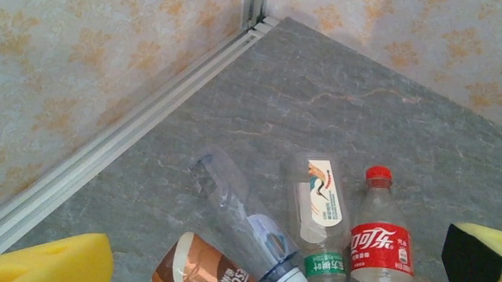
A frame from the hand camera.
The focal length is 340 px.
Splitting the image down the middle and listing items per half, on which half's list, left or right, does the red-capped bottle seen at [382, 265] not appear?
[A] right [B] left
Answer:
B
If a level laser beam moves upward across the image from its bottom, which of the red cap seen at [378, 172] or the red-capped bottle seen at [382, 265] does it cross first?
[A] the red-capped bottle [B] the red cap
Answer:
A
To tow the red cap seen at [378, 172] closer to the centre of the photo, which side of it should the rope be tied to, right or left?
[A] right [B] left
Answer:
B
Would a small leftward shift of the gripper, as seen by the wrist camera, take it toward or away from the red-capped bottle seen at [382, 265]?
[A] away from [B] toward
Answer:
A
